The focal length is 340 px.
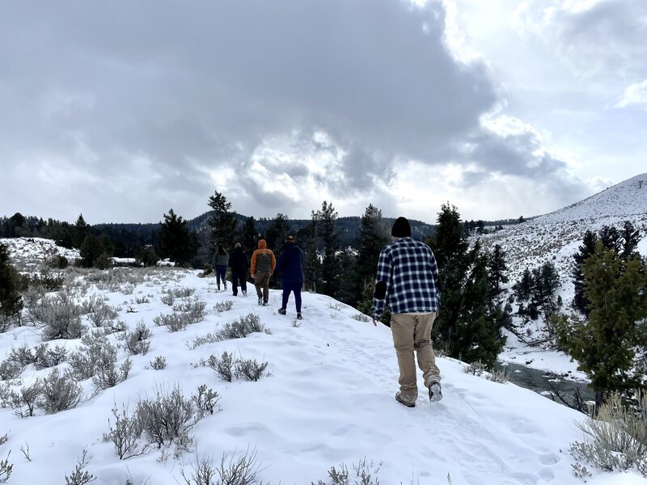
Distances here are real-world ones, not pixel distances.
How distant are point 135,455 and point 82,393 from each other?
5.87ft

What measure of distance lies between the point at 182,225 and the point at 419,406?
47.9m

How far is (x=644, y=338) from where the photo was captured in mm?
11766

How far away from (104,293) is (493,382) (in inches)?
500

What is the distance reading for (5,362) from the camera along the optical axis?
4855 millimetres

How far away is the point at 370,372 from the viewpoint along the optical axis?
502 centimetres

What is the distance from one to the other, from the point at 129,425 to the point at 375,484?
7.24 feet

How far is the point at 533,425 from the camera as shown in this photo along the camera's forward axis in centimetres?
342

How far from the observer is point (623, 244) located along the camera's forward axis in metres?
35.9

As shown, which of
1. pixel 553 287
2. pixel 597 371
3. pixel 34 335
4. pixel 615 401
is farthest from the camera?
pixel 553 287

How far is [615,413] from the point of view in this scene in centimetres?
328

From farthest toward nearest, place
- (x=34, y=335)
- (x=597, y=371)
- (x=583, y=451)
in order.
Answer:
(x=597, y=371), (x=34, y=335), (x=583, y=451)

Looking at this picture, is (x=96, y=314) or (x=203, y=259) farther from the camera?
(x=203, y=259)

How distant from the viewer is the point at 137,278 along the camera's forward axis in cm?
1775

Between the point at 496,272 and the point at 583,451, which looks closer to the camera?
the point at 583,451

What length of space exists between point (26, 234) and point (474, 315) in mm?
91271

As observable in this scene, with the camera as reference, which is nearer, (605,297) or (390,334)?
(390,334)

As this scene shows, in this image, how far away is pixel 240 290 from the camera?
1531 cm

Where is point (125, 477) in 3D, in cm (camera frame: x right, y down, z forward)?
(-149, 177, 254)

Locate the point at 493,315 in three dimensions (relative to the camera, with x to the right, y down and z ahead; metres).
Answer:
(9.68, 4.16, 19.20)

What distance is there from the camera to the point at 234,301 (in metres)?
11.2

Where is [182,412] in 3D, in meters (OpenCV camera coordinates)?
(-1.41, 1.69, 3.36)

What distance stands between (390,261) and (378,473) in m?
2.21
